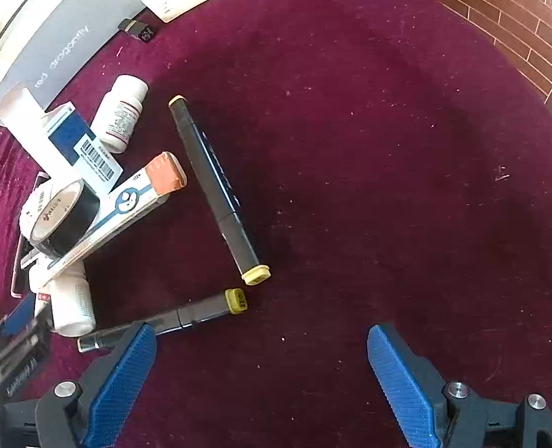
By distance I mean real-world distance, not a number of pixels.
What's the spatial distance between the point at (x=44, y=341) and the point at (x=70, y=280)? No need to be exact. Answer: ~54 mm
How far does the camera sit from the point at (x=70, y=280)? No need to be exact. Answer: ~183 mm
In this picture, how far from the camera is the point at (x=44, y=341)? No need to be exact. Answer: ~168 mm
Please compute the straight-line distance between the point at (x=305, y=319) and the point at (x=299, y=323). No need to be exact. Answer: ~4 mm
